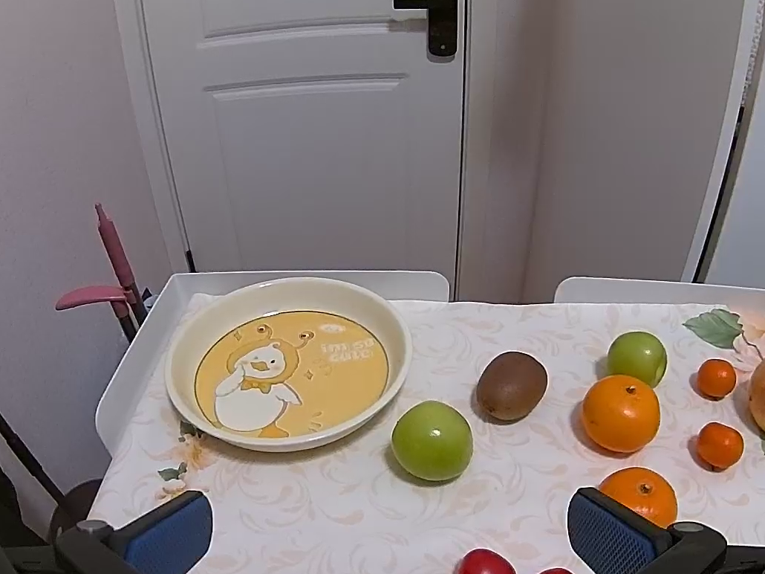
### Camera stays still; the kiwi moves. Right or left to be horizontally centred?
left

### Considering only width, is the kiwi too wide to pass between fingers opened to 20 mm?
yes

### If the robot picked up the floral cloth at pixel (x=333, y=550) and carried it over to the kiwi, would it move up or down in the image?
up

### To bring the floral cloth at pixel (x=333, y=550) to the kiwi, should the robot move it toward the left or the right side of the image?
right

